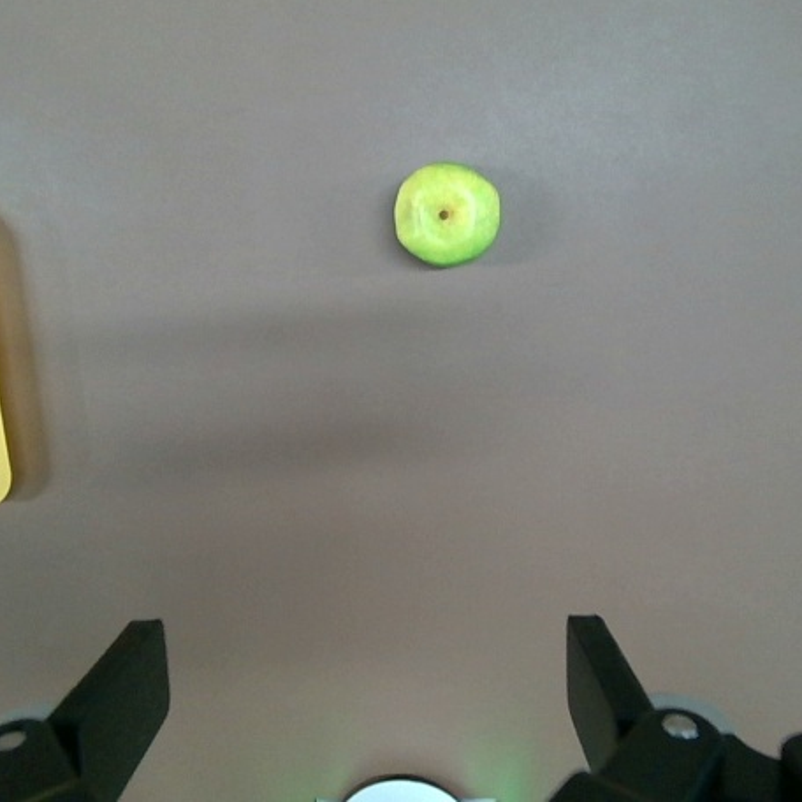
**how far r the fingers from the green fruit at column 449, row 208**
0.364 m

